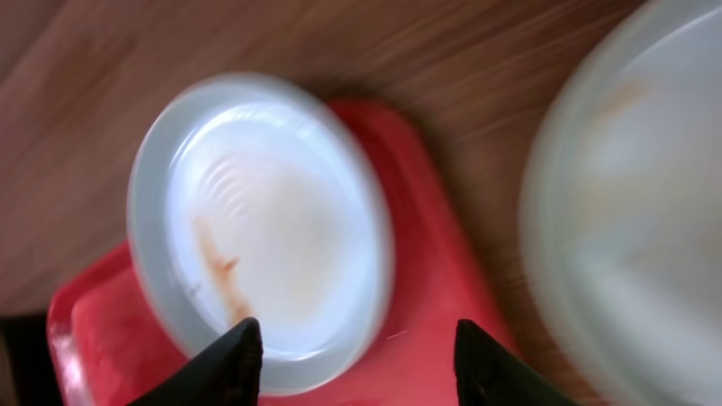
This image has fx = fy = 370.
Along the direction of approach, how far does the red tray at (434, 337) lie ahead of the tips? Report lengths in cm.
7.3 centimeters more.

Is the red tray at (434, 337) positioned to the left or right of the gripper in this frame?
Right, judging by the image.

